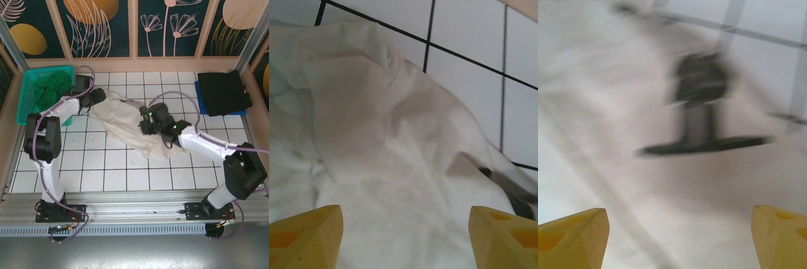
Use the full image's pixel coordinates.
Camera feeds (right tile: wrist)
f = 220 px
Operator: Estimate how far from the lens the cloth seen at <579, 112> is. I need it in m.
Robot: 0.251
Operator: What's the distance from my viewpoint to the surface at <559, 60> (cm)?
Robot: 27.6
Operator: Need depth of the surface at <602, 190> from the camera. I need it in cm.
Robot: 22.1
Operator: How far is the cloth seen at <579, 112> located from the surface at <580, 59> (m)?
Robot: 0.073
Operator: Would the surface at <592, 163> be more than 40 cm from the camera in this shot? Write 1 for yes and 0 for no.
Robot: 0
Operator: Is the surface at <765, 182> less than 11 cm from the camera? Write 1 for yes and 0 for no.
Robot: 0
